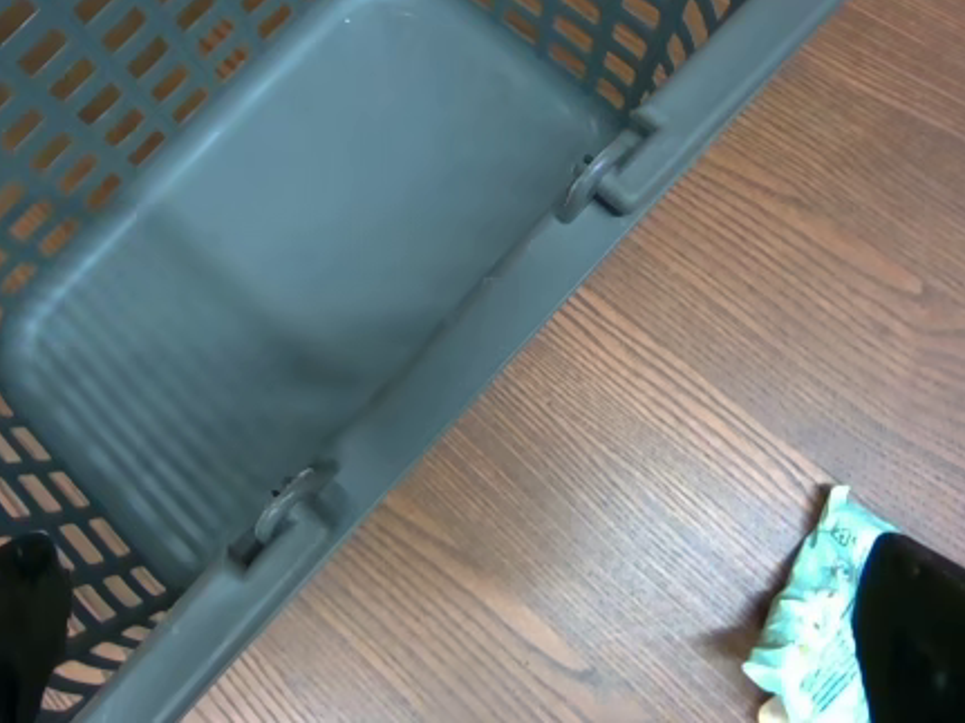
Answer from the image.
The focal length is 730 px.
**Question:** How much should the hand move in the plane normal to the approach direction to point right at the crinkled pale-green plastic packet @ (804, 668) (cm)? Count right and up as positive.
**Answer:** (+18.1, -22.8)

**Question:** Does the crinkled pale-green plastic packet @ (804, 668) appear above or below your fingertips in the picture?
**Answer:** below

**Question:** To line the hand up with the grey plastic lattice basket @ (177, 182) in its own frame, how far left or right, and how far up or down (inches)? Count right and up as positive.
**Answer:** (-6.1, -1.9)

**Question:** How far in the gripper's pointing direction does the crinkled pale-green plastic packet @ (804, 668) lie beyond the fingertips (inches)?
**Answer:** 6.6

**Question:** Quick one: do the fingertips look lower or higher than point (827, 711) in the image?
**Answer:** higher

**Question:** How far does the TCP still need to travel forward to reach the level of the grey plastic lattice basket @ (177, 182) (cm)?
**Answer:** 37.1

